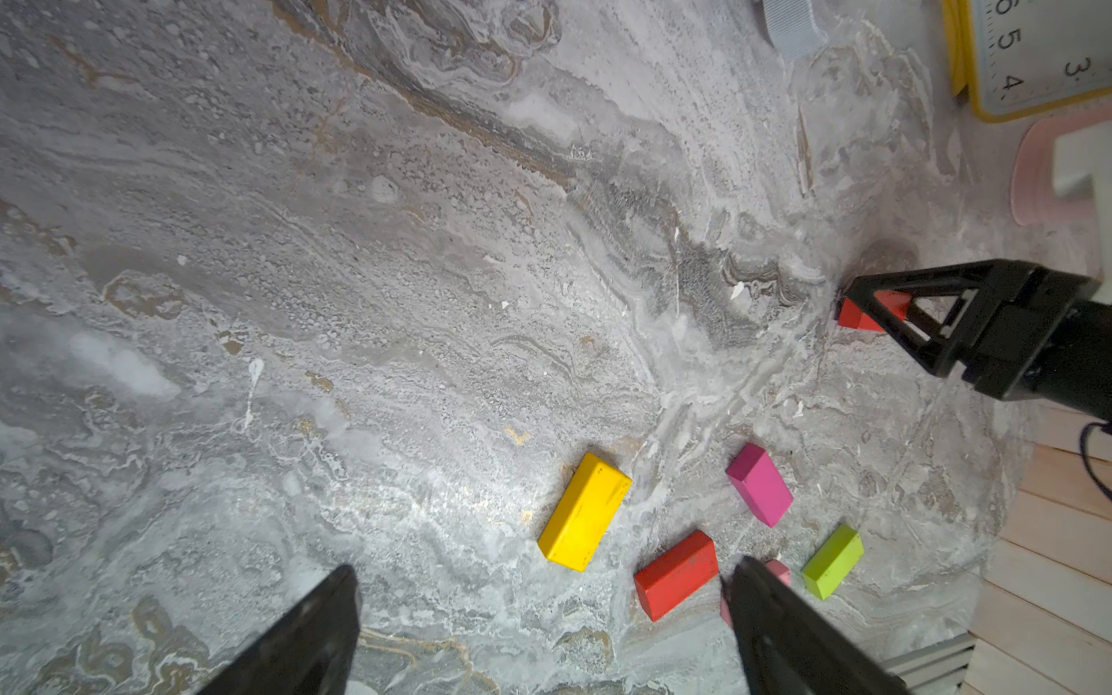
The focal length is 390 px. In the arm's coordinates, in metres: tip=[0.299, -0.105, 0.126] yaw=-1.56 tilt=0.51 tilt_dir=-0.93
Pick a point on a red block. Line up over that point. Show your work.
Red block: at (685, 568)
Where the gripper would land: (455, 424)
Gap right in the picture ≈ 0.147 m
Gap up in the picture ≈ -0.114 m
Picture right, in the arm's axes = (cos(yaw), sin(yaw)) = (cos(-1.56), sin(-1.56)) = (0.011, -1.000)
Picture up, in the arm's axes = (-sin(yaw), cos(yaw)) = (1.000, 0.011)
Move = gap right · picture right + gap up · picture up = 0.147 · (0.011, -1.000) + (-0.114) · (1.000, 0.011) = (-0.112, -0.148) m
Goal = tip + move = (0.299, -0.105) + (-0.112, -0.148) = (0.187, -0.253) m
Distance to move = √((-0.112)² + (-0.148)²) = 0.186 m
Lined up before the move (within 0.02 m)? 0.186 ≥ 0.02, so no
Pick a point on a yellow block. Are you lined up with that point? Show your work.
Yellow block: at (588, 505)
Where the gripper would land: (455, 424)
Gap right in the picture ≈ 0.069 m
Gap up in the picture ≈ -0.051 m
Picture right, in the arm's axes = (cos(yaw), sin(yaw)) = (cos(-1.56), sin(-1.56)) = (0.011, -1.000)
Picture up, in the arm's axes = (-sin(yaw), cos(yaw)) = (1.000, 0.011)
Move = gap right · picture right + gap up · picture up = 0.069 · (0.011, -1.000) + (-0.051) · (1.000, 0.011) = (-0.050, -0.070) m
Goal = tip + move = (0.299, -0.105) + (-0.050, -0.070) = (0.249, -0.175) m
Distance to move = √((-0.050)² + (-0.070)²) = 0.086 m
Lined up (within 0.02 m)? 0.086 ≥ 0.02, so no
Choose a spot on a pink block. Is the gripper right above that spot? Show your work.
Pink block: at (754, 476)
Where the gripper would land: (455, 424)
Gap right in the picture ≈ 0.202 m
Gap up in the picture ≈ -0.060 m
Picture right, in the arm's axes = (cos(yaw), sin(yaw)) = (cos(-1.56), sin(-1.56)) = (0.011, -1.000)
Picture up, in the arm's axes = (-sin(yaw), cos(yaw)) = (1.000, 0.011)
Move = gap right · picture right + gap up · picture up = 0.202 · (0.011, -1.000) + (-0.060) · (1.000, 0.011) = (-0.058, -0.203) m
Goal = tip + move = (0.299, -0.105) + (-0.058, -0.203) = (0.241, -0.308) m
Distance to move = √((-0.058)² + (-0.203)²) = 0.211 m
Lined up (within 0.02 m)? 0.211 ≥ 0.02, so no
